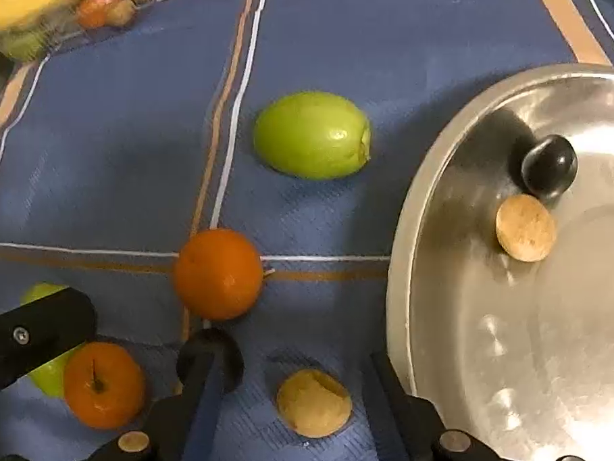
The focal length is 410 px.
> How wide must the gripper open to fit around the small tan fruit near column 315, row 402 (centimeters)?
2.8 cm wide.
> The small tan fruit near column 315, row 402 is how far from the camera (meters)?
The depth is 0.135 m.
